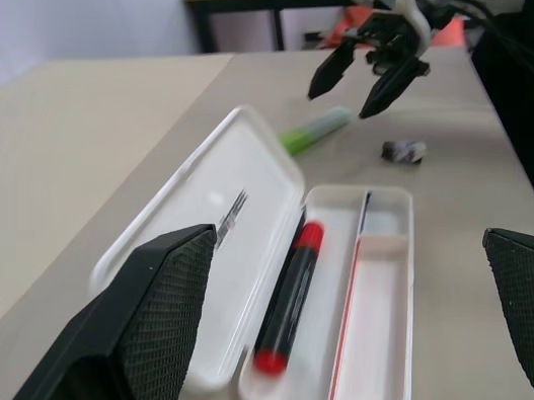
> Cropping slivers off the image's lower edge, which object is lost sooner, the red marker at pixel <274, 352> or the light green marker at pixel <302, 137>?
the red marker
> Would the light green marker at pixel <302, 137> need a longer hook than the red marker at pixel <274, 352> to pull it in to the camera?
yes
